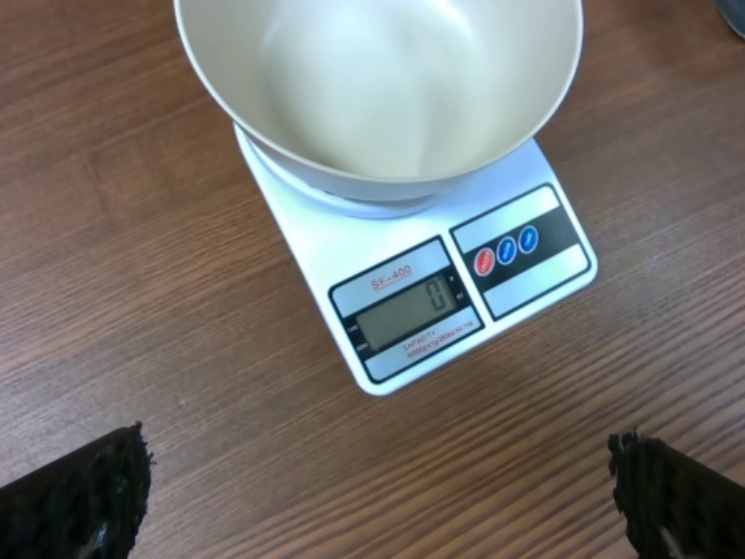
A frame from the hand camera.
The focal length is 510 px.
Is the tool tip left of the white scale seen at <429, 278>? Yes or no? Yes.
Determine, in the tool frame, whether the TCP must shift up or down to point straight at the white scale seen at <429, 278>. Down.
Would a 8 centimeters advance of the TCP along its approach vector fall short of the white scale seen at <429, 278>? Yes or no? Yes.
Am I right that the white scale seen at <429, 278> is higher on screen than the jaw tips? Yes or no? Yes.
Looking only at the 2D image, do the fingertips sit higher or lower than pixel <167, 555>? Higher.
